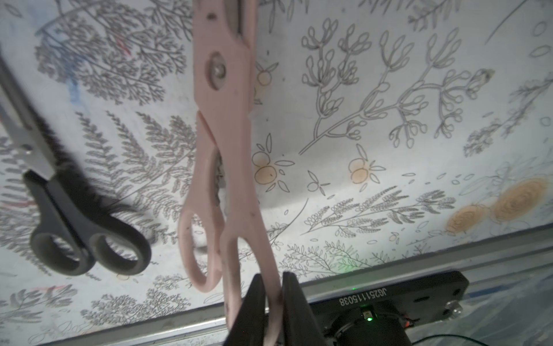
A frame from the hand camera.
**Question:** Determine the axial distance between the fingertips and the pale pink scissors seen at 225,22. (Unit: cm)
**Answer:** 2.2

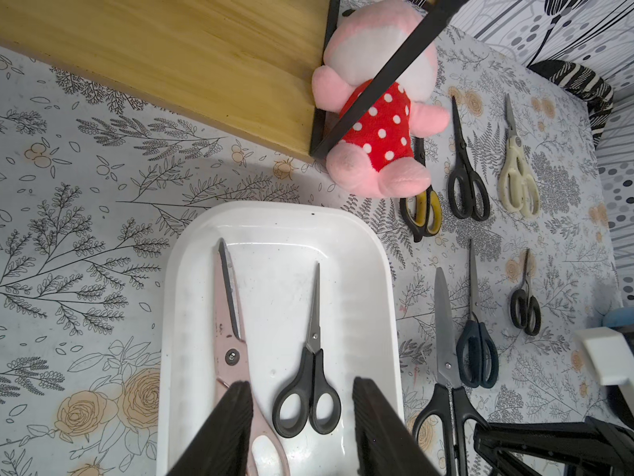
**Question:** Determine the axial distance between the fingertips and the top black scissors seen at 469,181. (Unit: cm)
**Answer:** 30.1

